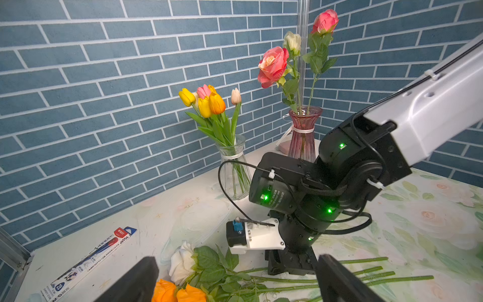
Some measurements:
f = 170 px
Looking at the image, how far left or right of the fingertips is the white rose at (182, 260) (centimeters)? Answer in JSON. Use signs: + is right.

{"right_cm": -10.4}

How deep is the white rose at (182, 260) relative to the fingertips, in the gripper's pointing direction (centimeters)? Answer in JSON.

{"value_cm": 14.9}

